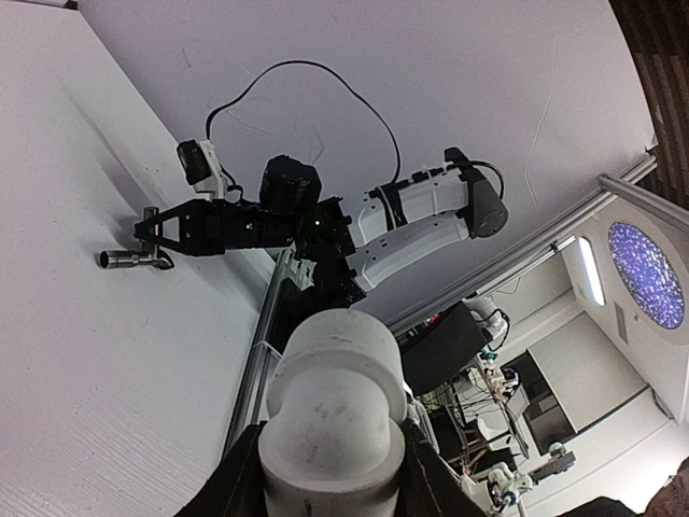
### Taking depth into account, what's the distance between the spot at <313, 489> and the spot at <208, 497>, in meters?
0.022

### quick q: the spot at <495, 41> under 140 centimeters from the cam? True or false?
True

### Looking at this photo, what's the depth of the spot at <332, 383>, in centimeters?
7.7

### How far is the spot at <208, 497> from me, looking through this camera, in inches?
2.4

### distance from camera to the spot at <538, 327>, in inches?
189.8

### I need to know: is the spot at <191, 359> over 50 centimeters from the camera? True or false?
False

